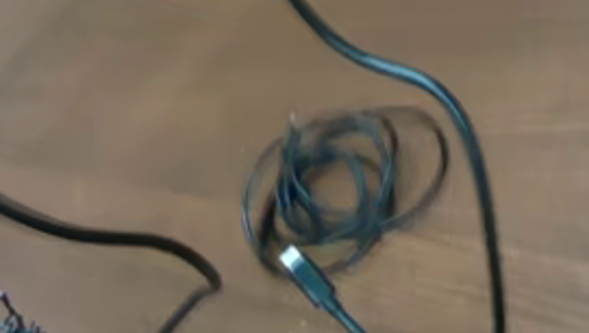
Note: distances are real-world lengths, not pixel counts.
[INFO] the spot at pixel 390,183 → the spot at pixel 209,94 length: 0.285m
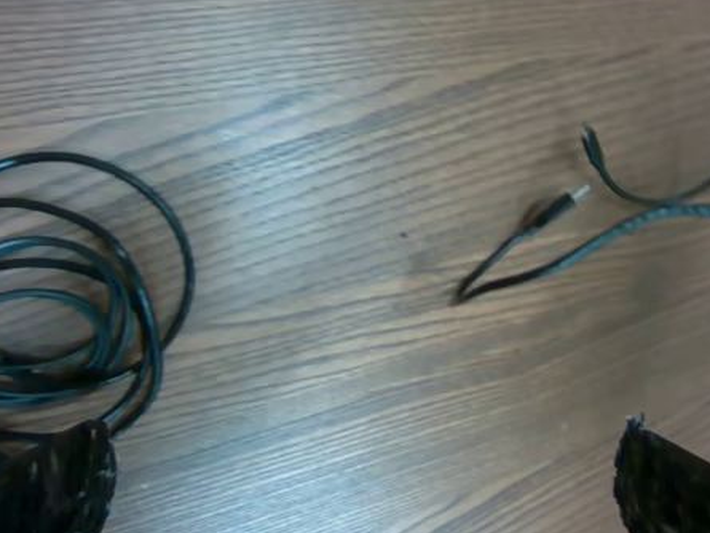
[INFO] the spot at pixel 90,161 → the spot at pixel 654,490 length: 0.288m
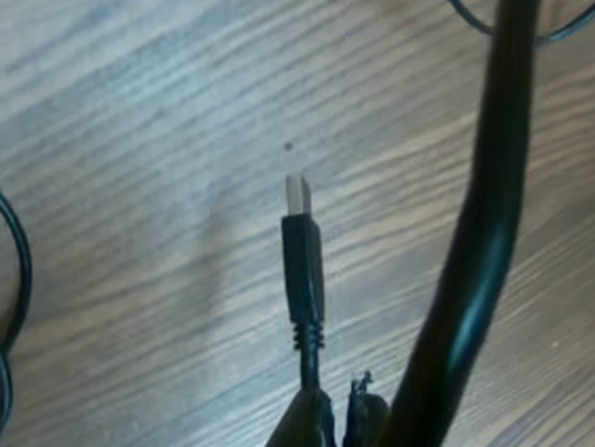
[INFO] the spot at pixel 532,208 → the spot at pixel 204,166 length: 0.185m
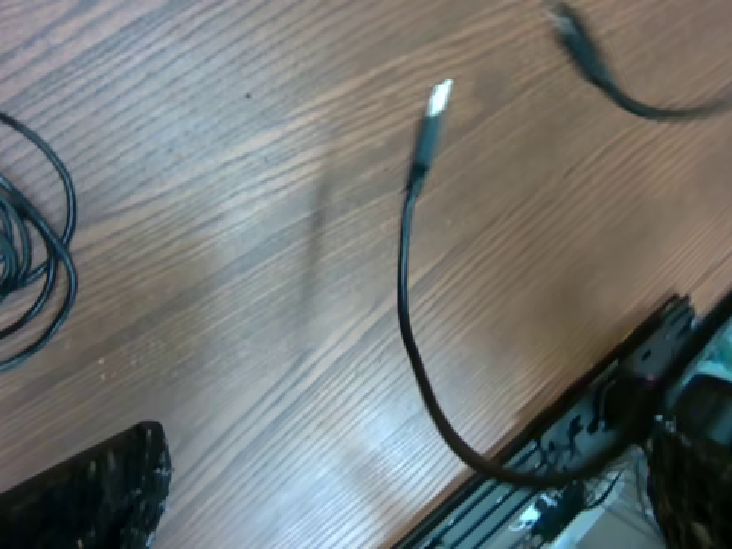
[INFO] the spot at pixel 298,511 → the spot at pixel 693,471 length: 0.400m
